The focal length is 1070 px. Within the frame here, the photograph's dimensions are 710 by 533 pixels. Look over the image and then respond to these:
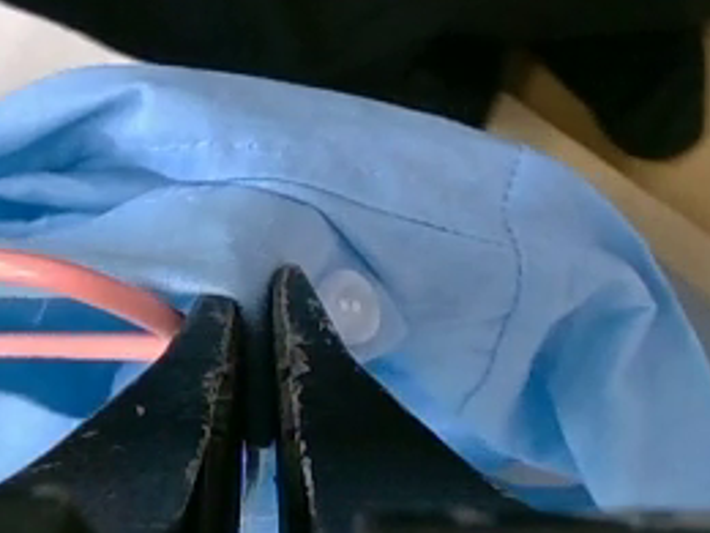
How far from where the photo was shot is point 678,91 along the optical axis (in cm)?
40.4

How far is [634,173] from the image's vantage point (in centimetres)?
41.6

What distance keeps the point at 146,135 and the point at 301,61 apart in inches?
5.54

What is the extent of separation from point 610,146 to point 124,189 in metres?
0.289

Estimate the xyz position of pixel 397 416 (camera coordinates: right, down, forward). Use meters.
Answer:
(0.004, 0.013, 0.097)

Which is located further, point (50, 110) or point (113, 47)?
point (113, 47)

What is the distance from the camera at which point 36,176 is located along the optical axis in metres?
0.174

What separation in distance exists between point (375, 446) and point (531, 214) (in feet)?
0.368

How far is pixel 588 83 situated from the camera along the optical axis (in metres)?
0.408

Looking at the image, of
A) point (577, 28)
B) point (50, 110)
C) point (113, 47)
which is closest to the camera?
point (50, 110)

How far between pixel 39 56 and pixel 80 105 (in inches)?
18.84

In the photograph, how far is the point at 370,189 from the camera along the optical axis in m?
0.172

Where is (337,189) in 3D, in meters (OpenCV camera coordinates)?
(-0.003, -0.012, 0.169)

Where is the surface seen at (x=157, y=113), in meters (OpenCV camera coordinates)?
(-0.031, -0.024, 0.167)

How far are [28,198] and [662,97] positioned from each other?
0.291 metres

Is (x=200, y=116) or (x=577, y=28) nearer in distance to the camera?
(x=200, y=116)

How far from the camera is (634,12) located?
1.193ft

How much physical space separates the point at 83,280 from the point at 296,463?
66mm

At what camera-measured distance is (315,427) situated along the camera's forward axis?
9.3cm

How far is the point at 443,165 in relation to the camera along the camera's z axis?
0.183 m

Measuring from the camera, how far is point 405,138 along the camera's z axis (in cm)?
18.0

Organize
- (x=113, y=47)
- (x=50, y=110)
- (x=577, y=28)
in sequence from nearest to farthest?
(x=50, y=110) < (x=113, y=47) < (x=577, y=28)
